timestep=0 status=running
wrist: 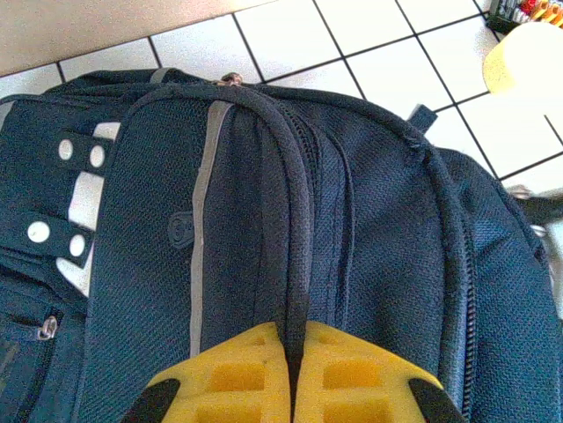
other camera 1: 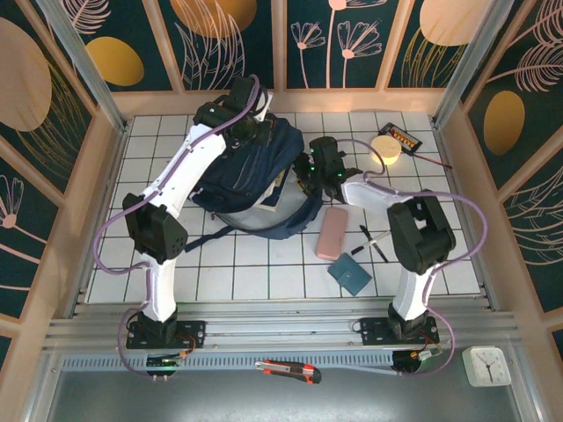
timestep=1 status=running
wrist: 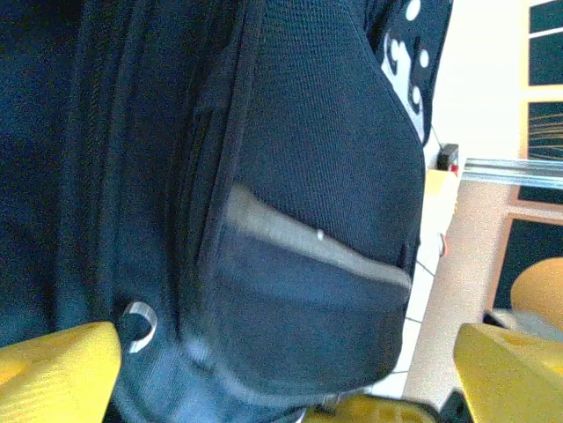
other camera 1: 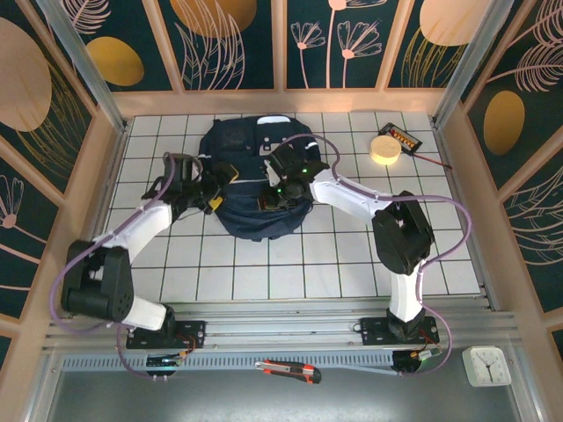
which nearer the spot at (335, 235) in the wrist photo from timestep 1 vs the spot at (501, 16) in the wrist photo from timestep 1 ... the spot at (335, 235) in the wrist photo from timestep 1
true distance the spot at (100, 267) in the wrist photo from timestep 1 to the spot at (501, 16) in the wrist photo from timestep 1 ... 54.9 centimetres
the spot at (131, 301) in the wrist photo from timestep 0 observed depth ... 13.2 centimetres
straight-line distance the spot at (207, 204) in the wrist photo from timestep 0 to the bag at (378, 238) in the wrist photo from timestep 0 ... 6.2 centimetres
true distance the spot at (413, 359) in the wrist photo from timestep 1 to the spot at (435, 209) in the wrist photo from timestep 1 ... 38.9 centimetres
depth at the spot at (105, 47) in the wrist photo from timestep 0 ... 37.8 centimetres
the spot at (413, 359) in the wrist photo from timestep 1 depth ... 75.4 centimetres
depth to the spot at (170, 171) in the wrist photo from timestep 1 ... 11.1 centimetres
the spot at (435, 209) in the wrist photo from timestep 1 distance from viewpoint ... 54.3 centimetres
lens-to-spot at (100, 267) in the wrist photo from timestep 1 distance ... 10.1 centimetres
